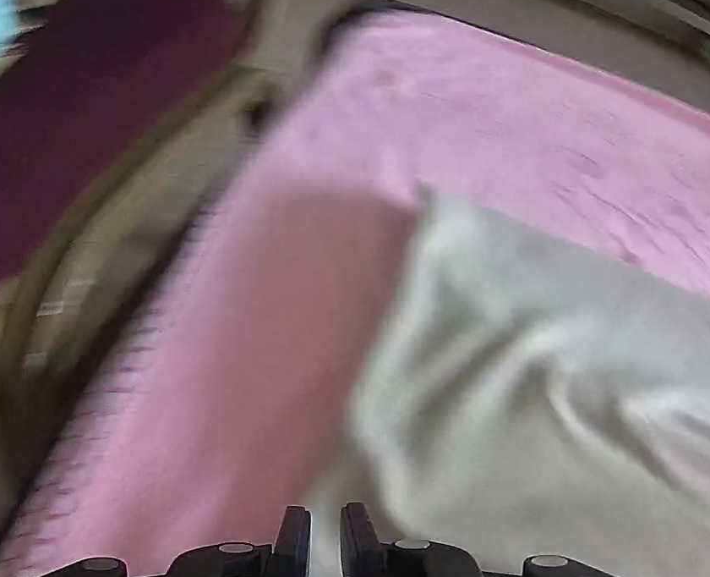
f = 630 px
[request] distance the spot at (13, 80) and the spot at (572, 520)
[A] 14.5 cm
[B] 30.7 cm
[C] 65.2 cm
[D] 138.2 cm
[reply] [B] 30.7 cm
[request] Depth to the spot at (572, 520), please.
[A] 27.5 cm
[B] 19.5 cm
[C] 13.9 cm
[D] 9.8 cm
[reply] [B] 19.5 cm
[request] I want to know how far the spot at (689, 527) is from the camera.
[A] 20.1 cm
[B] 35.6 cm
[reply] [A] 20.1 cm
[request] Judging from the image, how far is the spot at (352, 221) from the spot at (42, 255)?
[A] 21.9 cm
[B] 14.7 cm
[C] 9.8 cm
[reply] [B] 14.7 cm
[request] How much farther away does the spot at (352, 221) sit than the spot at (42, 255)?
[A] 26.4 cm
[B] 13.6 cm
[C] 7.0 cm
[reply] [C] 7.0 cm
